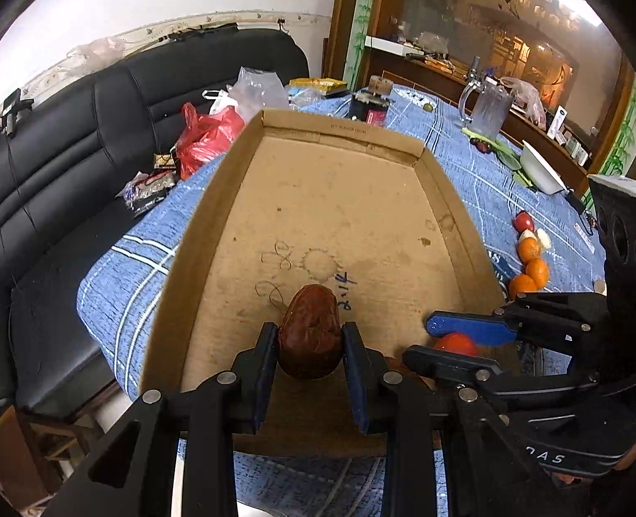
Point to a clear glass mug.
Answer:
[488, 106]

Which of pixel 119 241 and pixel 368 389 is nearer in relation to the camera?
pixel 368 389

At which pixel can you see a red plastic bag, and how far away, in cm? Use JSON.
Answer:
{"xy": [206, 138], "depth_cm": 60.7}

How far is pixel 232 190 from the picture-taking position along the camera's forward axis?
19.2 cm

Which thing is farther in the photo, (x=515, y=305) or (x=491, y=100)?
(x=491, y=100)

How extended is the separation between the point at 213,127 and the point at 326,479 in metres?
0.768

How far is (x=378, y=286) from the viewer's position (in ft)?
0.560

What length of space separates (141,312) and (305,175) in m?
0.184

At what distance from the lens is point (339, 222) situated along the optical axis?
0.203m

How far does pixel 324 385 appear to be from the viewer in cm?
12.4

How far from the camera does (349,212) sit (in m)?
0.213

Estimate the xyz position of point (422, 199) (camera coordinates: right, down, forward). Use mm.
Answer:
(115, -65, 256)

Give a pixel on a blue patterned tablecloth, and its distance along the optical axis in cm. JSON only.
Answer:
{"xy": [465, 187], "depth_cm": 30.2}

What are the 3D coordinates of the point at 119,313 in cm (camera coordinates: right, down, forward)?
(-13.0, 3.5, 12.7)

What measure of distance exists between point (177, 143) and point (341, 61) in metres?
1.204

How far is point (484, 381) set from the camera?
8.4 cm

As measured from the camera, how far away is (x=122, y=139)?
61.4cm

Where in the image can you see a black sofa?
[74,158]

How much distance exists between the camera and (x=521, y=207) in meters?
0.306

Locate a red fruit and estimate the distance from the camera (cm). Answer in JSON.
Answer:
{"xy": [524, 221], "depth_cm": 25.2}

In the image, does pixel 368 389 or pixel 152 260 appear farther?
pixel 152 260

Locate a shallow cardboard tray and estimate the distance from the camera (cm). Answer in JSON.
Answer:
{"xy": [222, 199], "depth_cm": 17.3}

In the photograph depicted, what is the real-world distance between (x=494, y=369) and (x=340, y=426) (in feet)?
0.267
